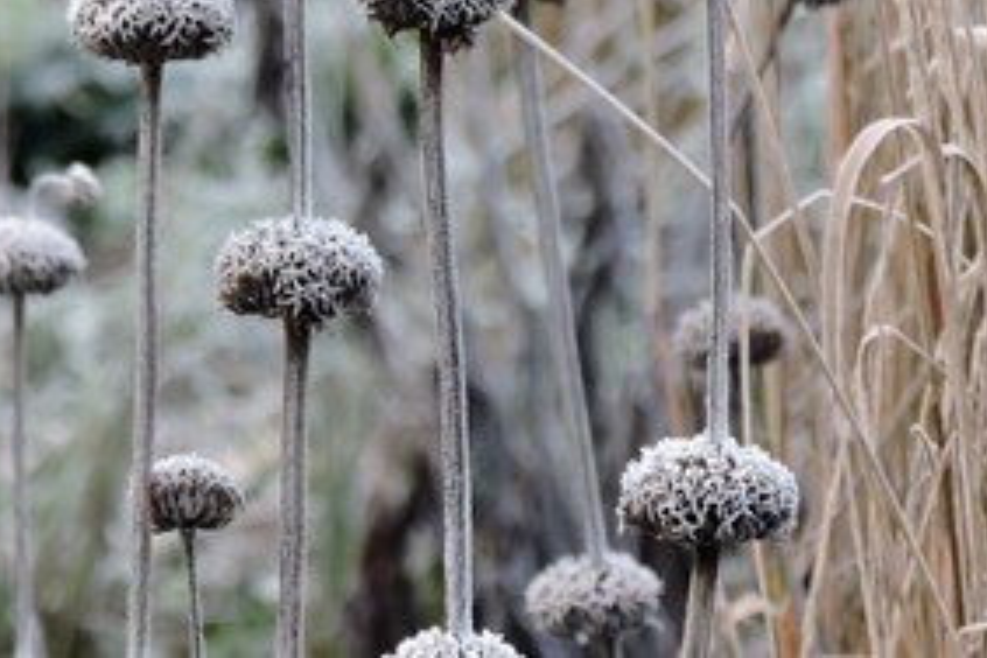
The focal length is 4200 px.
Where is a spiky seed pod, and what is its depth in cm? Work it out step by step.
Position in the image: (708, 495)
Edges: (624, 488), (796, 498)
Apparent size = √((796 - 624)² + (498 - 488)²) = 172 px
True size ≈ 4.0 cm
Distance = focal length × true size / apparent size = 4200 × 4.0 / 172 = 97.7 cm
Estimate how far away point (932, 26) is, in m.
1.142
